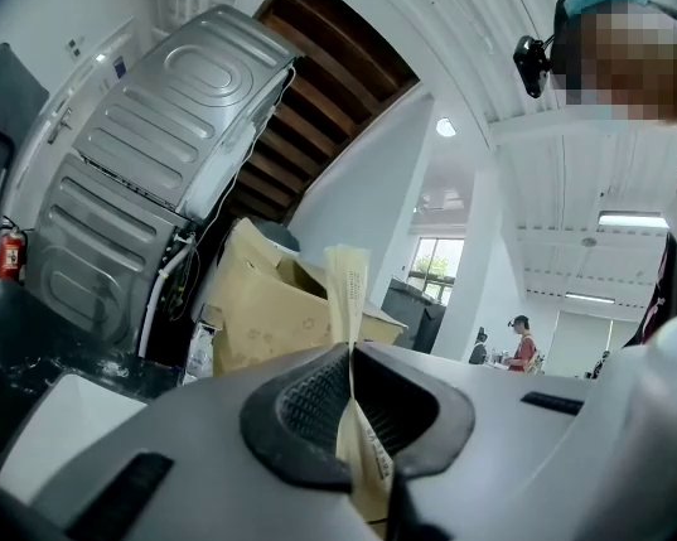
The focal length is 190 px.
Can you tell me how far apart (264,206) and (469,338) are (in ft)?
7.87

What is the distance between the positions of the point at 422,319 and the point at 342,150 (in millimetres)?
1662

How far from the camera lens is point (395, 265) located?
36.67 inches

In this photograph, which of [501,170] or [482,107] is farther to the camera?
[501,170]

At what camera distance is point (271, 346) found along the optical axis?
426mm

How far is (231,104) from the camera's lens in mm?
462

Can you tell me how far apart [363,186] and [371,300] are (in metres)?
0.86

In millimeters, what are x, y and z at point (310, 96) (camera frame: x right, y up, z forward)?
(-234, 1371, 1154)

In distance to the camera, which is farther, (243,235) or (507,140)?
(507,140)

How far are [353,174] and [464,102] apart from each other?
1.04 meters

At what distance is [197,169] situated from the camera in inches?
18.53

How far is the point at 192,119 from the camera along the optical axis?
411 mm

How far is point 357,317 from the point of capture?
0.424 ft

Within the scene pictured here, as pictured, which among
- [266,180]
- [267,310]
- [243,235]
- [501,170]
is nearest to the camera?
[267,310]

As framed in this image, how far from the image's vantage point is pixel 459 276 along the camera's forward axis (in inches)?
53.26

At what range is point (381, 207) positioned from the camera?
3.438 feet

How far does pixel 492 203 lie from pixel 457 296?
862 mm

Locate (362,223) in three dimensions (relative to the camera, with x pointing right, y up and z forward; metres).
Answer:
(0.146, 0.286, 1.133)

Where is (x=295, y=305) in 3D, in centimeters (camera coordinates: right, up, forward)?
(-9.7, -8.1, 42.8)

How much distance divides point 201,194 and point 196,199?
24mm

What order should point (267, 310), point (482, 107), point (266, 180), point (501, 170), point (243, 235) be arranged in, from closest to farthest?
point (267, 310) < point (243, 235) < point (482, 107) < point (501, 170) < point (266, 180)

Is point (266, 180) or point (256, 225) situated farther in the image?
point (266, 180)

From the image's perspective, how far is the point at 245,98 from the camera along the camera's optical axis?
0.48 metres
